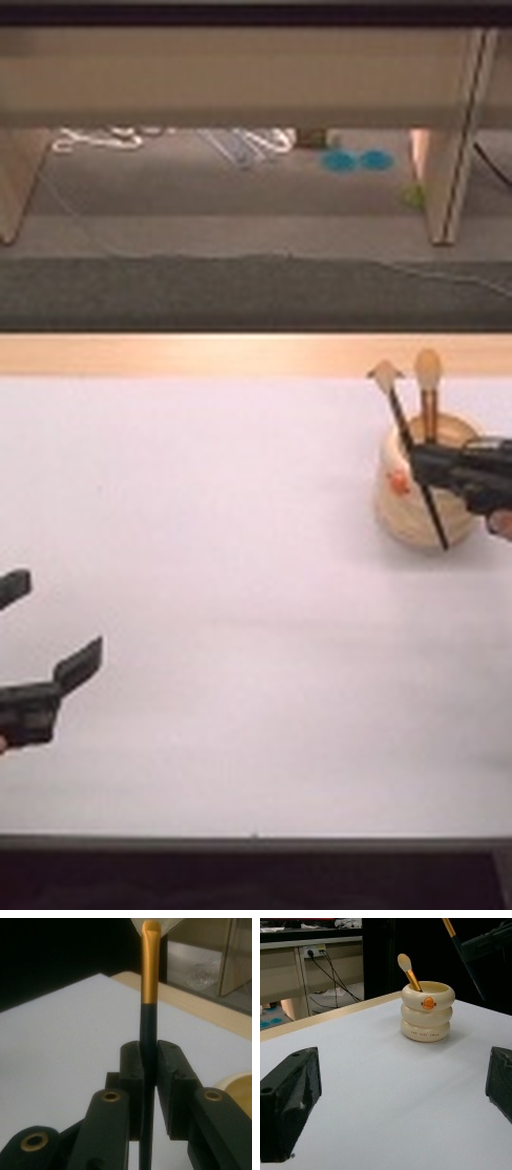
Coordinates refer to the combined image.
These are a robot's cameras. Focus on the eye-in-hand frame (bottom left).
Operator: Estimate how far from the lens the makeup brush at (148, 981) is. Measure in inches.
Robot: Roughly 3.4 in from the viewpoint.
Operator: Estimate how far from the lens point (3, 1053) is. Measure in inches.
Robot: Roughly 16.5 in from the viewpoint.
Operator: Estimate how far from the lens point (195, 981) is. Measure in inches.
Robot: Roughly 77.4 in from the viewpoint.
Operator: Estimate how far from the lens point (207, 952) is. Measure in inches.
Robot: Roughly 93.7 in from the viewpoint.
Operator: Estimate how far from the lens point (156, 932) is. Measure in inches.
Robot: Roughly 3.4 in from the viewpoint.
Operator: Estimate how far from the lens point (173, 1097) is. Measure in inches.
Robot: Roughly 2.9 in from the viewpoint.
